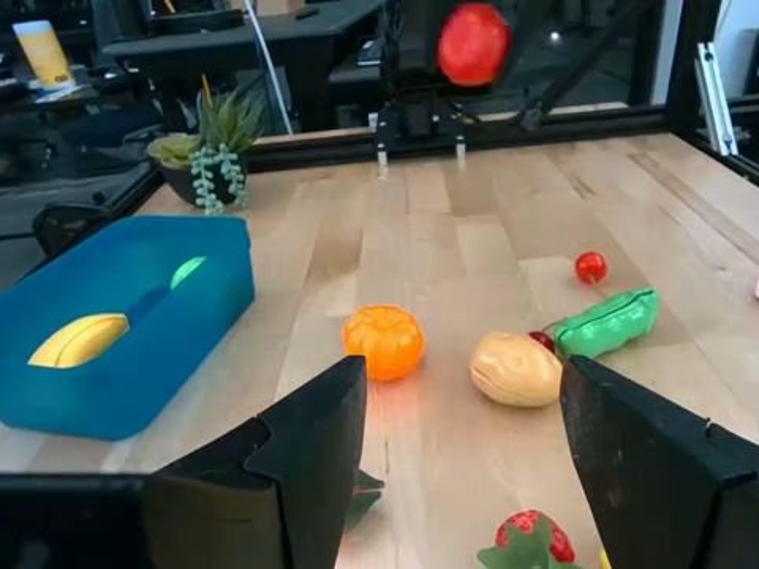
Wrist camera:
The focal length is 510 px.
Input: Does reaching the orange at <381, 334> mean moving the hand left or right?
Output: left
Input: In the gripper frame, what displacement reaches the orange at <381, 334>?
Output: Left 0.035 m, down 0.079 m and forward 0.193 m
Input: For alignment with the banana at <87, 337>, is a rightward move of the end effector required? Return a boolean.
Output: False
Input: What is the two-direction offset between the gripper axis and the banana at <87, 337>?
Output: Left 0.234 m and down 0.091 m
